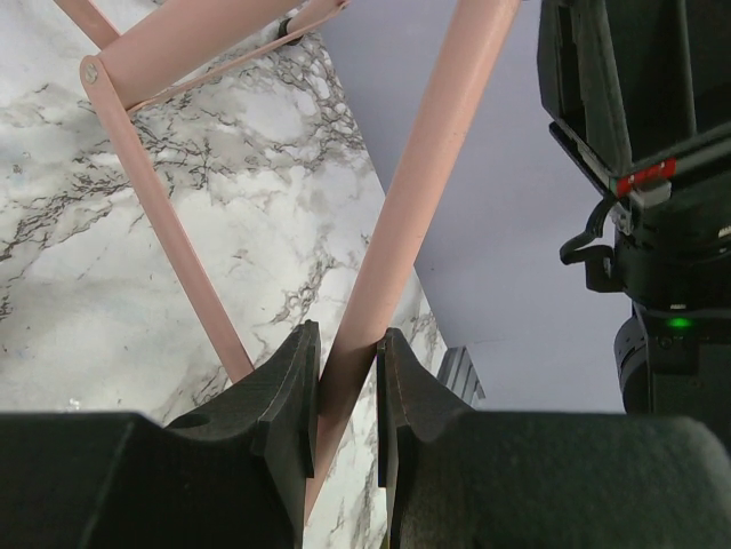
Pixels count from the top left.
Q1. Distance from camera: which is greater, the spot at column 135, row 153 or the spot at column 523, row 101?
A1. The spot at column 523, row 101.

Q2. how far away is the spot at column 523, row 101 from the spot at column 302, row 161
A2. Roughly 9.4 in.

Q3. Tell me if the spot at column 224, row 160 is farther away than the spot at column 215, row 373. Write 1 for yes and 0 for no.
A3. 1

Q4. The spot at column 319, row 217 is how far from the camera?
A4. Roughly 14.9 in.

